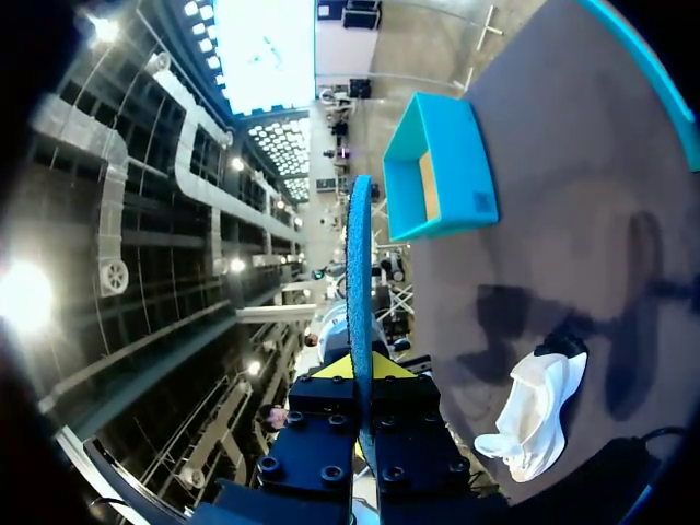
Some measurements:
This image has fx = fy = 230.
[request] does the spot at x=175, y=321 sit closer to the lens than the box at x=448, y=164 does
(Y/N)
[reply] N
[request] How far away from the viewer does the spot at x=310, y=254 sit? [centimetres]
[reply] 696 cm
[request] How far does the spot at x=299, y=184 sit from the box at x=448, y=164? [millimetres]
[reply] 7586 mm
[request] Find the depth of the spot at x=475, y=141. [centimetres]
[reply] 40 cm
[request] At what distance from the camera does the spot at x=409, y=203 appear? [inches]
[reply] 30 in
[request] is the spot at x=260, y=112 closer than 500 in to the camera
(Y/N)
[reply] Y
